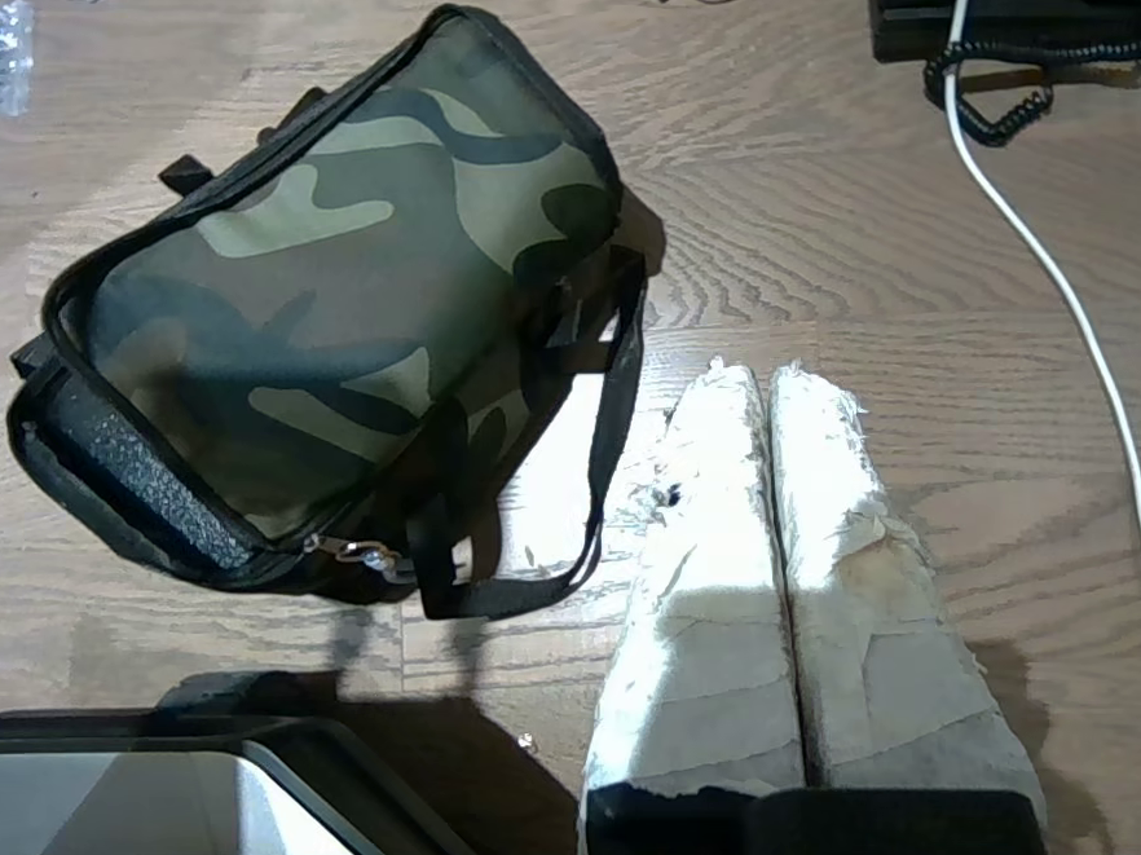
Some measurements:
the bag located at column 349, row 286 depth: 0.483 meters
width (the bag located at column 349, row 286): 0.349 meters
